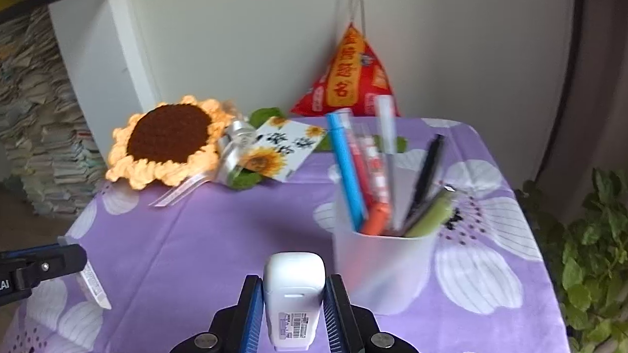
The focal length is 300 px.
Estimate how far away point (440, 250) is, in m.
0.256
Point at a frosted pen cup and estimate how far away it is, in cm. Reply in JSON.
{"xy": [383, 272], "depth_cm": 18.0}
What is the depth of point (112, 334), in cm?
22.3
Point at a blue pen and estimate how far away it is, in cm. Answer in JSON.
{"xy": [351, 186], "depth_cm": 19.7}
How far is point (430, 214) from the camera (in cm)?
16.0
